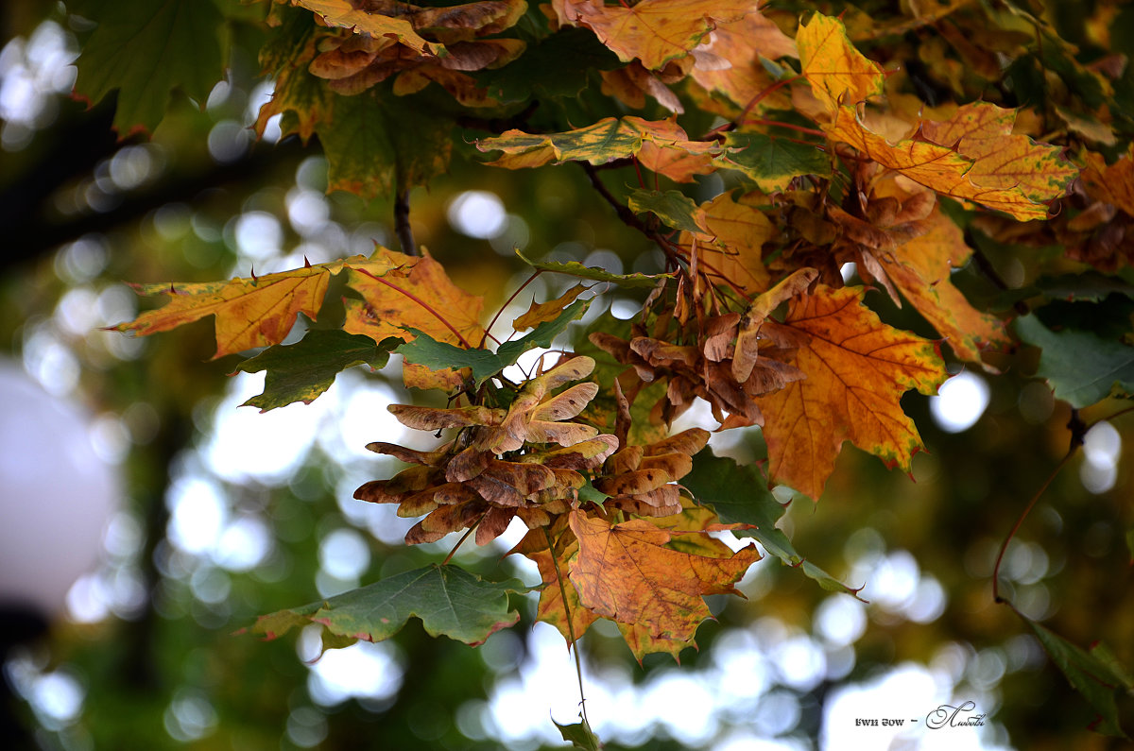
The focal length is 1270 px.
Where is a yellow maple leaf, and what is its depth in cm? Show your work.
Position in the image: (245, 305)
Endpoints: (113, 328), (386, 266)
Size in pixels = sqrt((386 - 113)**2 + (328 - 266)**2) = 280 px
True size ~ 12.1 cm
Depth = focal length * true size / size in pixels = 1270 * 12.1 / 280 = 54.9 cm
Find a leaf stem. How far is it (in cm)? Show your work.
Position in the image: (568, 626)
Endpoints: (545, 529), (589, 728)
Size in pixels = sqrt((589 - 545)**2 + (728 - 529)**2) = 204 px
True size ~ 8.4 cm
Depth = focal length * true size / size in pixels = 1270 * 8.4 / 204 = 52.3 cm
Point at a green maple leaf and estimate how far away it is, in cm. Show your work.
Position in the image: (403, 602)
Endpoints: (249, 628), (527, 590)
Size in pixels = sqrt((527 - 249)**2 + (628 - 590)**2) = 281 px
True size ~ 11.0 cm
Depth = focal length * true size / size in pixels = 1270 * 11.0 / 281 = 49.7 cm
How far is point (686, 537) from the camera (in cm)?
57.1
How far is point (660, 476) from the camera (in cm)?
49.5
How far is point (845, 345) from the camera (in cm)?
57.6
